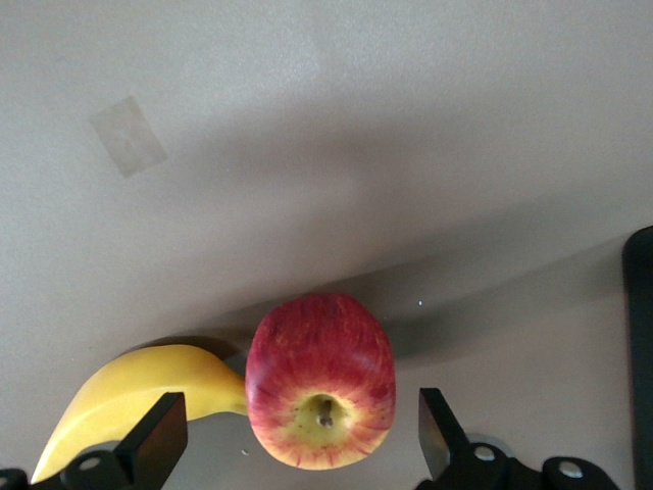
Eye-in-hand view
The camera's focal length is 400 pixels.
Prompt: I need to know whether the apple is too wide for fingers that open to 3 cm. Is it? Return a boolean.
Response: true

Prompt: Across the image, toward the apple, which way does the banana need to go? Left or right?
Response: right

